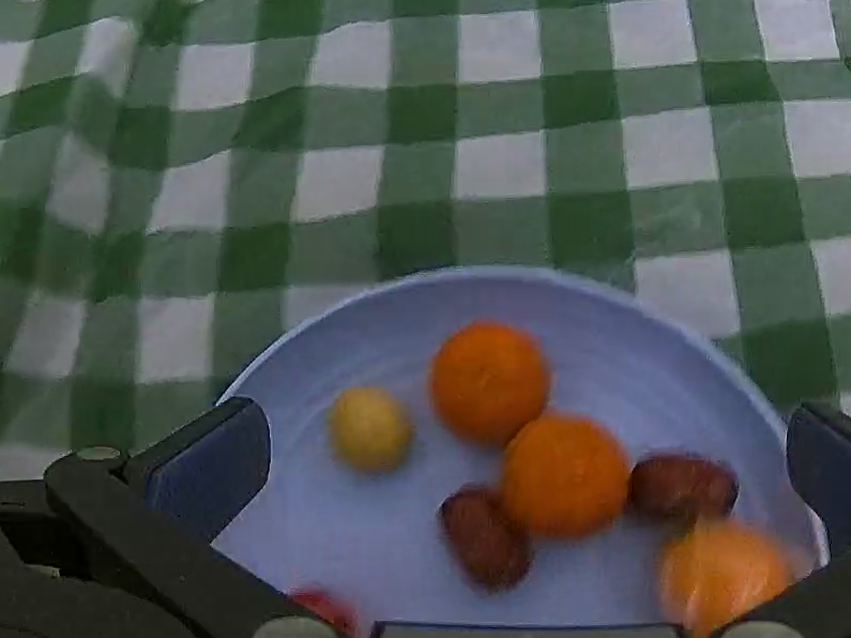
Q1. If the orange @ (565, 468) and the yellow-green fruit @ (369, 424) were packed into a tray keeping their left-to-right order from the photo, which end would the orange @ (565, 468) go in, left or right?
[1] left
[2] right
A1. [2]

Q2. Someone behind the camera has a finger on the orange @ (565, 468). Should I tell them to slide it right or left to reach the yellow-green fruit @ (369, 424)?
[1] right
[2] left
A2. [2]

